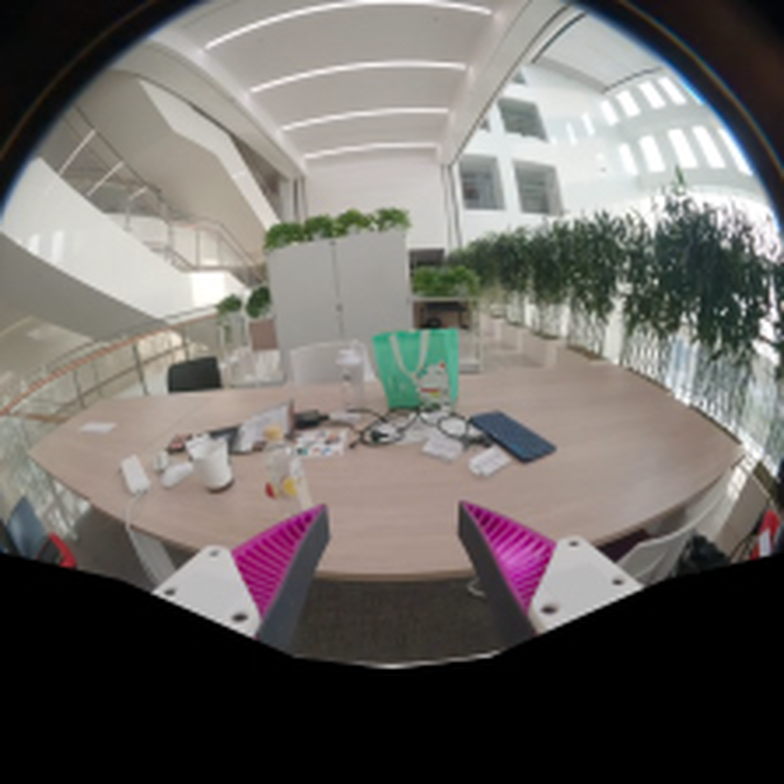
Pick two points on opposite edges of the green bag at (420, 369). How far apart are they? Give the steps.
Real span ≈ 25.5 cm
Endpoints: (379, 369), (456, 369)
Apparent span = 456 - 379 = 77 px
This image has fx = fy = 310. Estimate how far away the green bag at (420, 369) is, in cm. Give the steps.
Depth = focal length * real span / apparent span = 310 * 25.5 / 77 = 102.7 cm
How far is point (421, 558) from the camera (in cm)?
44.9
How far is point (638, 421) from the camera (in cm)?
74.2
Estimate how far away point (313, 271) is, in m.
3.153
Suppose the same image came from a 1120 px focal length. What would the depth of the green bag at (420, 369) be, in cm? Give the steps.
Depth = focal length * real span / apparent span = 1120 * 25.5 / 77 = 370.9 cm
